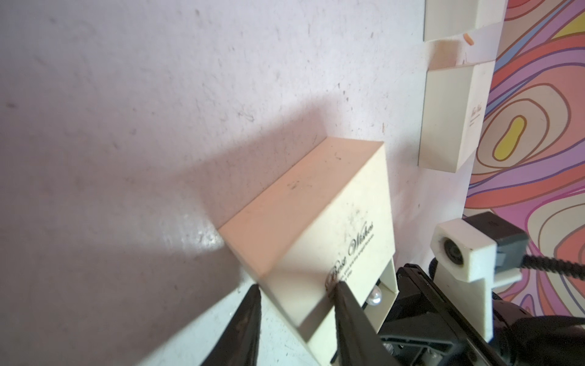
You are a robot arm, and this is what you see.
Would you say the spot at pixel (360,124) lies more than 6 cm from where the camera is? -> yes
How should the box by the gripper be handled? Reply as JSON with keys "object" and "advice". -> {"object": "box", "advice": "Grip it gently by its sides so it isn't crushed."}
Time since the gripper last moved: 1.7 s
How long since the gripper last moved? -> The gripper last moved 1.7 s ago.
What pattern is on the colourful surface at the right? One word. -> Swirls
Which is farther away in this picture, the spot at pixel (215,191) or the spot at pixel (391,299)? -> spot at pixel (391,299)
Order the spot near (285,206) and the spot at pixel (281,354) by distance to the camera: which is closest? -> spot near (285,206)
Let me know the depth of the spot at pixel (412,63). Report lengths in centimetres. -> 17.4
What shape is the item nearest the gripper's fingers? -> A rectangular box
